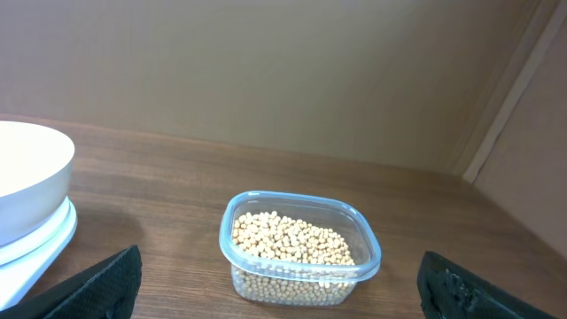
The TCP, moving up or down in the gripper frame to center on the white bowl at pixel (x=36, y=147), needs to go 2.0 inches down.
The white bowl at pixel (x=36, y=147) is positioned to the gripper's left.
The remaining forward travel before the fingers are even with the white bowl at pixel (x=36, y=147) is 8.9 inches.
